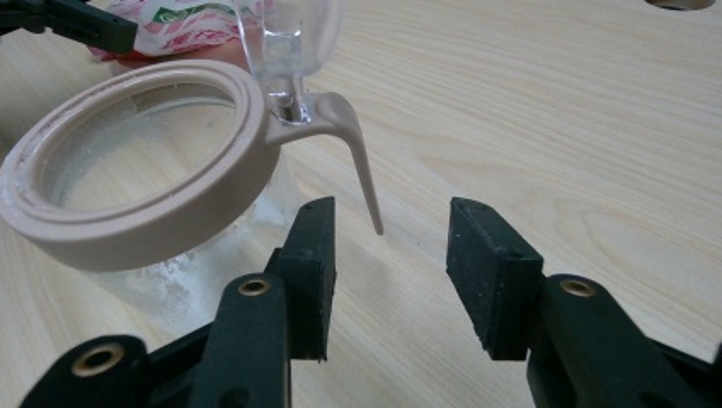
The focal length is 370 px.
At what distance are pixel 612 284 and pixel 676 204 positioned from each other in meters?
0.061

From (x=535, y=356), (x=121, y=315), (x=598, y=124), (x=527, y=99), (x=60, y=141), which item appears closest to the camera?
(x=535, y=356)

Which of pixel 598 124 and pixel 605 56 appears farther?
pixel 605 56

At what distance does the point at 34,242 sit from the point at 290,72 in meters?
0.079

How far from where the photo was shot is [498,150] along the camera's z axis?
21.7cm

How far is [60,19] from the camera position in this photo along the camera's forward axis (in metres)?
0.236

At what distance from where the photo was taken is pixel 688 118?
216 mm

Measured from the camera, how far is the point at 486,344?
0.259 ft

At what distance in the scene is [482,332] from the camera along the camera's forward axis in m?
0.080

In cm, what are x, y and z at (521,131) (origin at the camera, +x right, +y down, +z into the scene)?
(9.8, -4.4, 22.4)

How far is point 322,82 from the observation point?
0.282 meters

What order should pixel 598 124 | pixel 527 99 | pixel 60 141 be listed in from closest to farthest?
1. pixel 60 141
2. pixel 598 124
3. pixel 527 99

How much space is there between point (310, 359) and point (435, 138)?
179mm

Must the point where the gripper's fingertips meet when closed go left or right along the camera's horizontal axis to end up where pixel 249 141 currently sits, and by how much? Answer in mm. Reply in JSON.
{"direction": "left", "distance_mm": 40}

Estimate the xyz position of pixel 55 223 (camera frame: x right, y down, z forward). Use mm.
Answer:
(-76, 5, 92)

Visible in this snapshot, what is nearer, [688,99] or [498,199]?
[498,199]

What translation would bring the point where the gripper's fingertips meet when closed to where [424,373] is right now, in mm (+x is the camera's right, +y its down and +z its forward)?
(16, 60, 33)

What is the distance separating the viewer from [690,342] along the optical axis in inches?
5.55

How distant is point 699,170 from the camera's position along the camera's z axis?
0.628 feet

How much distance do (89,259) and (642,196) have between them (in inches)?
9.11

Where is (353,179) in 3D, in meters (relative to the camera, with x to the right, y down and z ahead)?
(-0.004, -0.014, 0.215)

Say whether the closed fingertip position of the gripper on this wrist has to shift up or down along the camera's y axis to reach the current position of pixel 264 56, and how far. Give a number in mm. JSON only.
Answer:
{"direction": "up", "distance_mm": 44}

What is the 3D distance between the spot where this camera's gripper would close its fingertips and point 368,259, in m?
0.071

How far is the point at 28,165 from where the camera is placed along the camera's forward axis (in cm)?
10.7

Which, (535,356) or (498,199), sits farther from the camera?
(498,199)

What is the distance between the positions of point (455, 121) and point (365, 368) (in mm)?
159

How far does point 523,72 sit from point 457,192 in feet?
0.411
